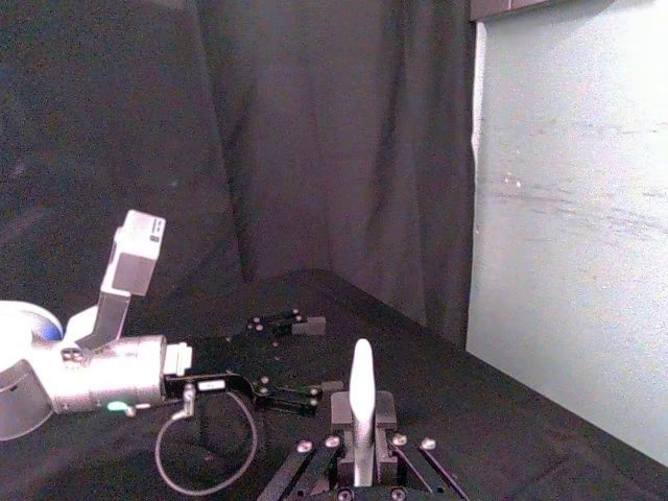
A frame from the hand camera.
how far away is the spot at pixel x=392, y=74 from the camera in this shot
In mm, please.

791 mm from the camera.

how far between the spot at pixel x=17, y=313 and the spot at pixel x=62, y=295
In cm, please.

~43.2 cm

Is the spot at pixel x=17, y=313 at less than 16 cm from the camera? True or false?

false

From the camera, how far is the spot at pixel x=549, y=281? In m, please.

Its depth is about 0.776 m.

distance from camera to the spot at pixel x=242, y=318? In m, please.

0.706 m, roughly.

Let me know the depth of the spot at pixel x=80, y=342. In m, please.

Approximately 0.303 m.

